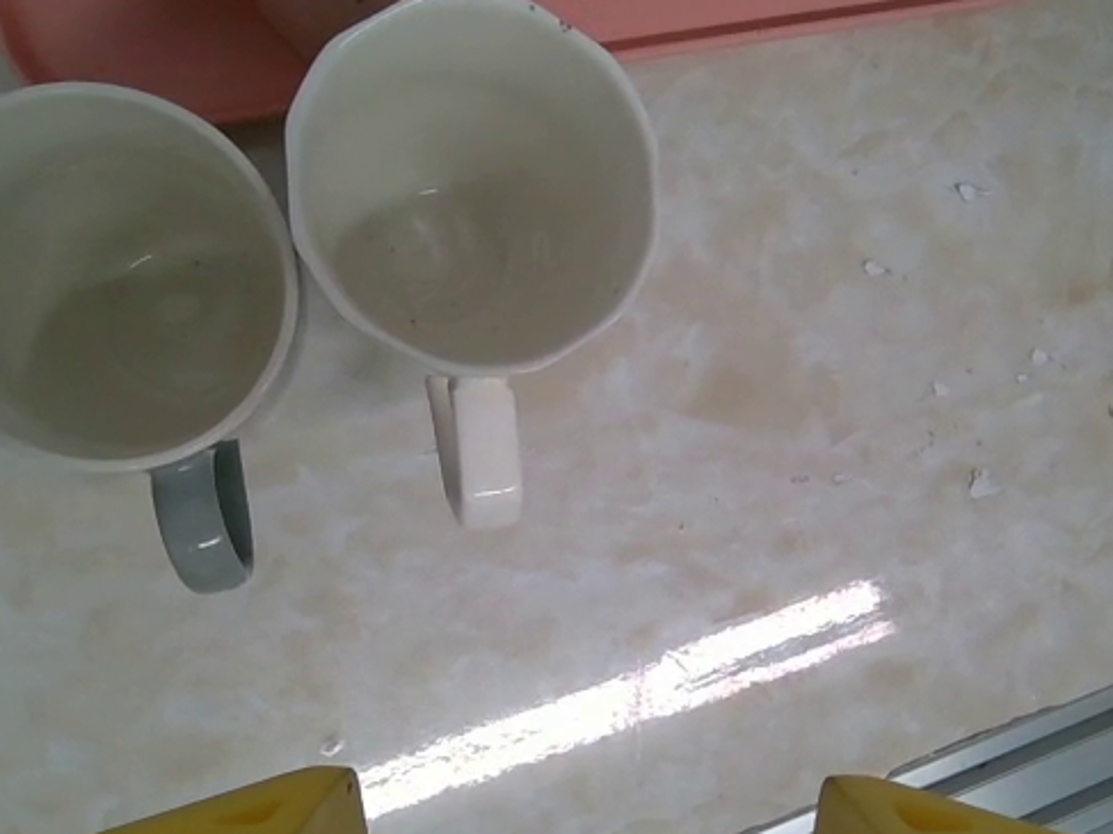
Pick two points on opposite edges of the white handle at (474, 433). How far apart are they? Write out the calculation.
True size: about 3.7 cm
Edge pixels: (469, 378), (483, 529)
Size in pixels = sqrt((483 - 469)^2 + (529 - 378)^2) = 152 px
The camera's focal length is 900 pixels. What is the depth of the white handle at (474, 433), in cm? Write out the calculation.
Depth = focal length * true size / size in pixels = 900 * 3.7 / 152 = 21.9 cm
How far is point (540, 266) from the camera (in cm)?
27.1
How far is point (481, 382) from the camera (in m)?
0.209
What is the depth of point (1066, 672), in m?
0.375
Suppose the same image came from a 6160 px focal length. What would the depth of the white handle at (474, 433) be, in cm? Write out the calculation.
Depth = focal length * true size / size in pixels = 6160 * 3.7 / 152 = 149.9 cm
